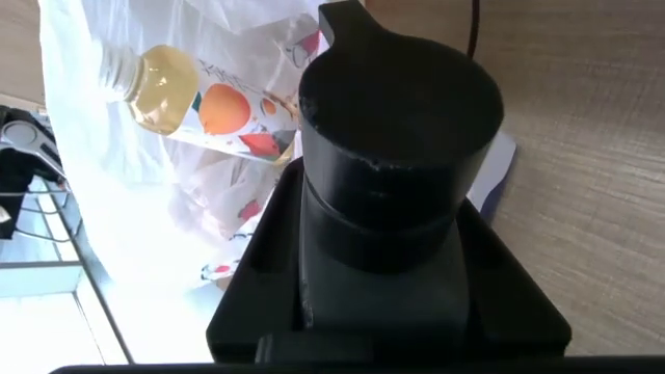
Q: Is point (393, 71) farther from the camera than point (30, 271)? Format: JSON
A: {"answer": false}
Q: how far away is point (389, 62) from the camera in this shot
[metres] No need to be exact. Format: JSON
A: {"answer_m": 0.07}
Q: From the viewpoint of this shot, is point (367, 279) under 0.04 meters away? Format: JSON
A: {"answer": false}
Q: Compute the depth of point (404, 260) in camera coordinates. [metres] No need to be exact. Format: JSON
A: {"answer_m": 0.07}
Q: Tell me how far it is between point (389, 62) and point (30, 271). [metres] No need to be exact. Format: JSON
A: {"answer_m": 3.09}
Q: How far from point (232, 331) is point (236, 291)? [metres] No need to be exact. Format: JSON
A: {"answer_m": 0.01}
